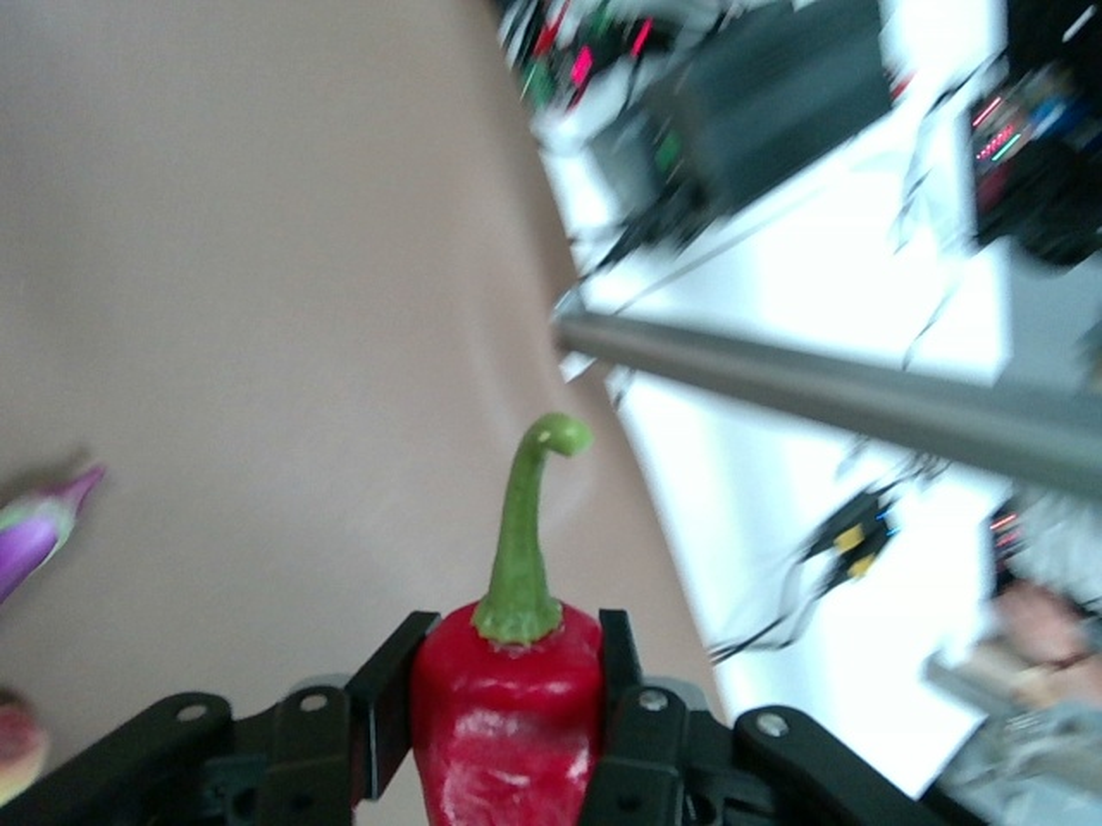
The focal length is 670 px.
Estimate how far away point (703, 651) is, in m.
0.780
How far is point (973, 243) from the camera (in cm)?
81.9
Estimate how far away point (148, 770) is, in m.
0.098
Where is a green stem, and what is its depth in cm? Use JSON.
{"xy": [519, 611], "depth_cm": 13.0}
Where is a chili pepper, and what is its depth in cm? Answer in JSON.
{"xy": [507, 684], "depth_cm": 12.2}
